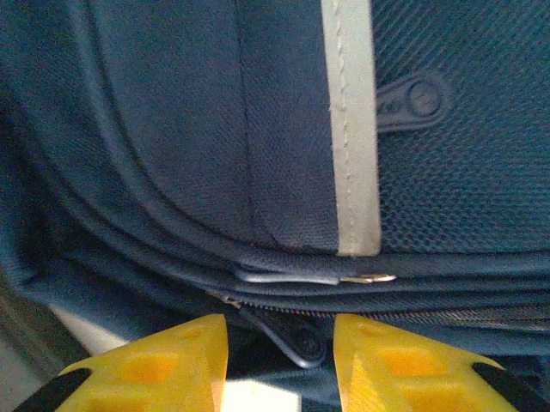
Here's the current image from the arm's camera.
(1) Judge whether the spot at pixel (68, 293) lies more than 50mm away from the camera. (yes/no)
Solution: Yes.
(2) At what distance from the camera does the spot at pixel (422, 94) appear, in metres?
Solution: ~0.073m.
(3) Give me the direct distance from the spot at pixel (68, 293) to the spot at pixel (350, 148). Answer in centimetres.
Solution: ~8.2cm.
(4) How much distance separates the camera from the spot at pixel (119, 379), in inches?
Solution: ~2.4in.
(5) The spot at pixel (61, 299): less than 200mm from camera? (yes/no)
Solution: Yes.
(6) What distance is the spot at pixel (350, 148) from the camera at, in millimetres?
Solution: ~72mm.
